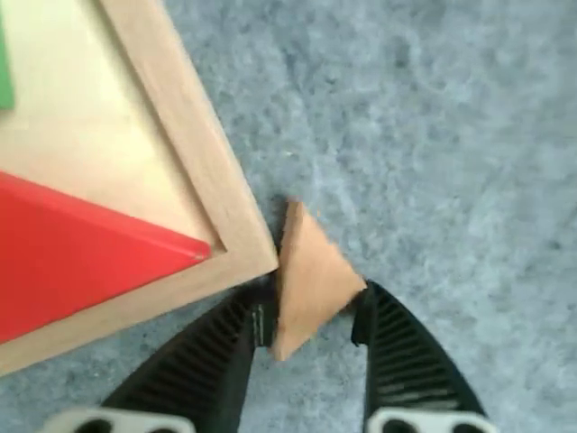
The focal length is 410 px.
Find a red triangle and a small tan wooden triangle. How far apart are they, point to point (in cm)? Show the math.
Red triangle: at (73, 253), depth ≈ 10.1 cm
Small tan wooden triangle: at (319, 281), depth ≈ 10.7 cm
Difference across the image ≈ 6.2 cm
Depth difference = 10.7 - 10.1 = 0.6 cm
Straight-line distance = √(difference across the image² + depth difference²) = √(6.2² + 0.6²) = 6.2 cm
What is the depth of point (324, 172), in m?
0.106
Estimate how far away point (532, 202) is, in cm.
11.0
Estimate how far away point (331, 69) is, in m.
0.097
